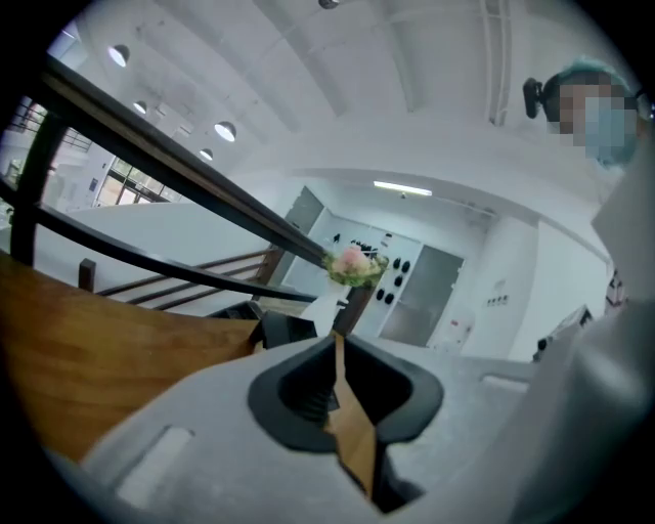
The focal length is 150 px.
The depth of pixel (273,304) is 2.5 m.
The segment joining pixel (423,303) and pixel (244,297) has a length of 3.2 m.
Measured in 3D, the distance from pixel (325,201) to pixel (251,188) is 2.1 m.
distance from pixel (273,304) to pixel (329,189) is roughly 3.1 m
